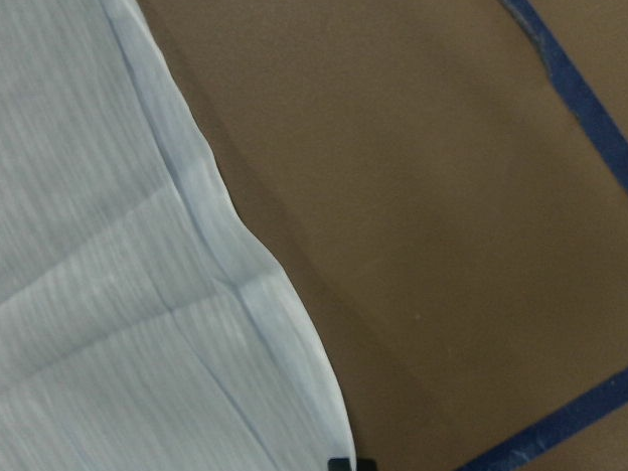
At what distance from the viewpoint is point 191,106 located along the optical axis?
172mm

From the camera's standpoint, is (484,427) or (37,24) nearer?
(484,427)

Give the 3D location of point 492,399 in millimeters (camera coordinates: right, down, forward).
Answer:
(60, 55, 157)

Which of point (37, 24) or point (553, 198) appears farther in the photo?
point (37, 24)

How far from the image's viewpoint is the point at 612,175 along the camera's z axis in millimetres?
156

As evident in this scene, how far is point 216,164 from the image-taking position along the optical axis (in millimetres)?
170

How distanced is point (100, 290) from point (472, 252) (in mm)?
134

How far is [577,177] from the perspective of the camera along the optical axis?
157mm

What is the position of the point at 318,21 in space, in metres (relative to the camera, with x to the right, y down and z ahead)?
(0.002, -0.078, 0.169)

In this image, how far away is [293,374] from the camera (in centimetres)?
16.4

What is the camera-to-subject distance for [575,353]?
0.155 metres

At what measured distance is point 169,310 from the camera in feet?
0.553

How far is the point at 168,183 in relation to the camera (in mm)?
170

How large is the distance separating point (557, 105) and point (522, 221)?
0.042 metres

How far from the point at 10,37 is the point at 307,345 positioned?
16.4cm

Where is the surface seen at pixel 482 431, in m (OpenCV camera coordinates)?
(0.057, 0.066, 0.157)

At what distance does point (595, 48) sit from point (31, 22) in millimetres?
207

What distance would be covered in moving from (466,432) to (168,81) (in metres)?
0.164

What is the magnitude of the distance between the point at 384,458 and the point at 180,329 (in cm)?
8.5

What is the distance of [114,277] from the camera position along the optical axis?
17.1 centimetres
